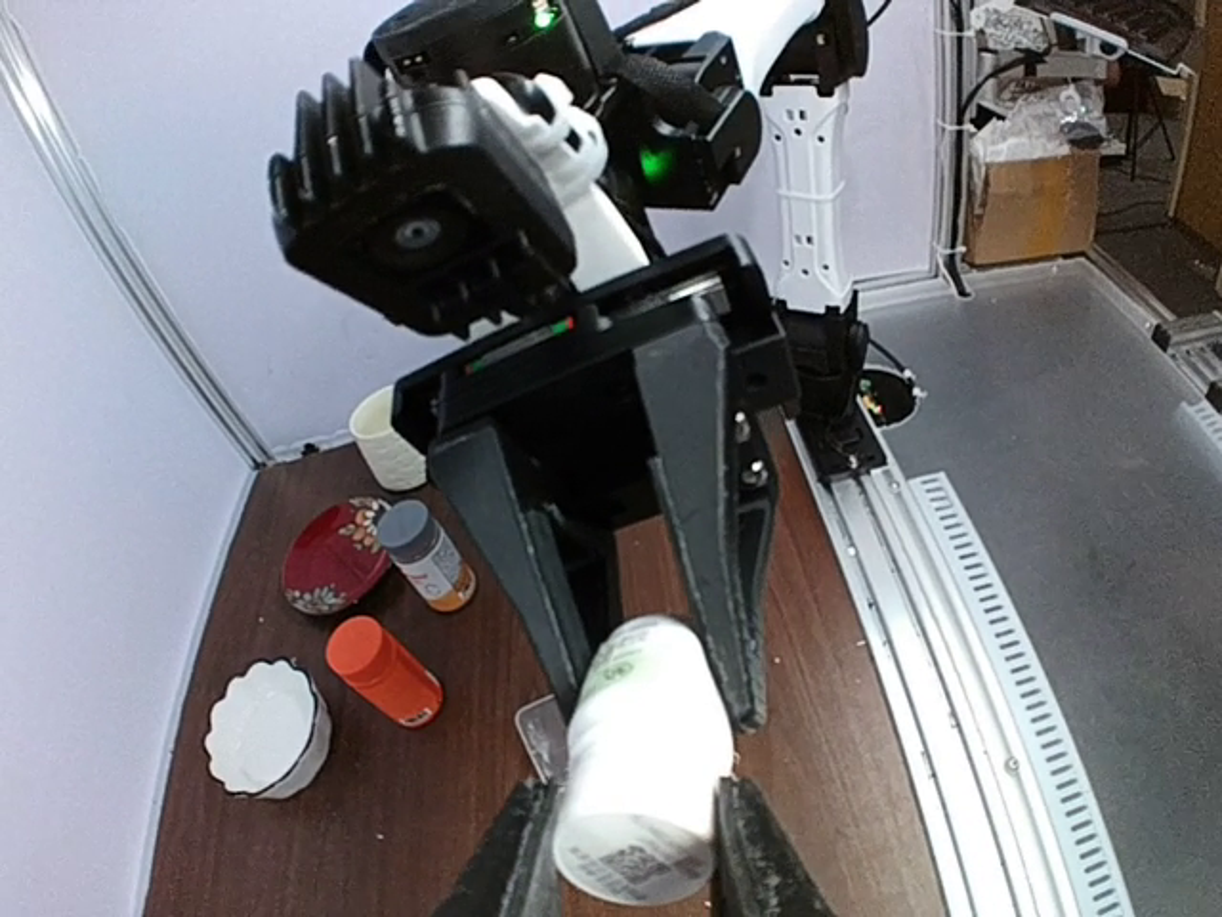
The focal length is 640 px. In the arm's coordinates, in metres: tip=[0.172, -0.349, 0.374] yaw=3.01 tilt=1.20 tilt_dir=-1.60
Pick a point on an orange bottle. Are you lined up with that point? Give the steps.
Orange bottle: pixel (367, 658)
Spot straight below the gripper: (636, 811)
Offset right in the image: about -0.269 m
Offset up in the image: about 0.181 m
Image right, in the arm's axes = (cos(yaw), sin(yaw)) = (cos(3.01), sin(3.01)) = (-0.991, 0.131)
Image up, in the arm's axes = (-sin(yaw), cos(yaw)) = (-0.131, -0.991)
Move = offset right * image right + offset up * image up = -0.269 * (-0.991, 0.131) + 0.181 * (-0.131, -0.991) = (0.243, -0.215) m
Target = tip + move = (0.172, -0.349) + (0.243, -0.215) = (0.415, -0.564) m
Distance to move = sqrt(0.243^2 + (-0.215)^2) = 0.324 m
Lined up (within 0.02 m)? 0.324 >= 0.02, so no
